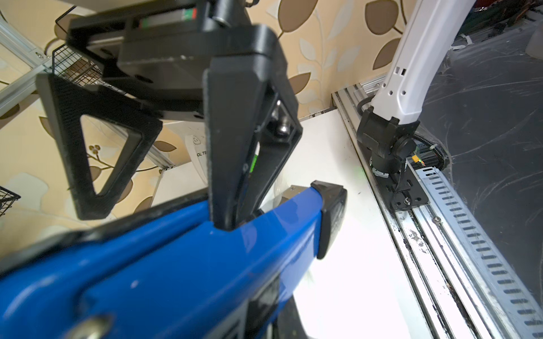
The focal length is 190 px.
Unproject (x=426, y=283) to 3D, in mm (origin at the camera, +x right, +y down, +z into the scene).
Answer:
(248, 172, 303)

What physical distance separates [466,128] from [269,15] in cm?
51.2

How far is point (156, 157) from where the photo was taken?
0.779 meters

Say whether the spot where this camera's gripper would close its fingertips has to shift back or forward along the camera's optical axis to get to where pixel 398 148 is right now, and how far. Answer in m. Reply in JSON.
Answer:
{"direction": "forward", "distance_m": 0.226}

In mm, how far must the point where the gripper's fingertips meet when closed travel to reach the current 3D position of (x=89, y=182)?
113

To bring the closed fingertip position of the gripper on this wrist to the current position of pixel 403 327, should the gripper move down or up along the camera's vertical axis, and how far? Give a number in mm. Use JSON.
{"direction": "down", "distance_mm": 174}

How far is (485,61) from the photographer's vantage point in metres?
0.475

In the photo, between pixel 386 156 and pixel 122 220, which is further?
pixel 386 156

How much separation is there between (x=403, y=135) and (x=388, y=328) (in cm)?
28.8

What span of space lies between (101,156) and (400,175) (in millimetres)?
840

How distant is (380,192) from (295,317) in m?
0.399

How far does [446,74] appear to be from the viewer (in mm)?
498

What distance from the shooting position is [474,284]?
0.919 feet

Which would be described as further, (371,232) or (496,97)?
(496,97)

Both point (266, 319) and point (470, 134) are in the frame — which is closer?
point (266, 319)

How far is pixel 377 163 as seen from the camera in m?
0.402

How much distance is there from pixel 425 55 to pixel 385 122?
0.316 feet

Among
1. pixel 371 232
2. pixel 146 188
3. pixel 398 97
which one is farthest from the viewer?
pixel 146 188

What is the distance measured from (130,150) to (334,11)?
1.833 feet

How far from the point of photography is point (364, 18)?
1.604 ft

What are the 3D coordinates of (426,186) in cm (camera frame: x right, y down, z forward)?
(30.7, 3.3, 37.5)

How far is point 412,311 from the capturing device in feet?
0.956

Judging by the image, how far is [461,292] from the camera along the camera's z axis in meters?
0.281

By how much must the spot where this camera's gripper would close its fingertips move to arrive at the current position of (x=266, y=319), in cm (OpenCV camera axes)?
(-0.2, -0.5, -3.4)

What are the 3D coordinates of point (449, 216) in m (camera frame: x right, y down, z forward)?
(0.316, 0.079, 0.335)

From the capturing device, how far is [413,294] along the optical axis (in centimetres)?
30.1

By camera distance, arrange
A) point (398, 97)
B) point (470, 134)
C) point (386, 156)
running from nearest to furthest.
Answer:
point (398, 97), point (386, 156), point (470, 134)
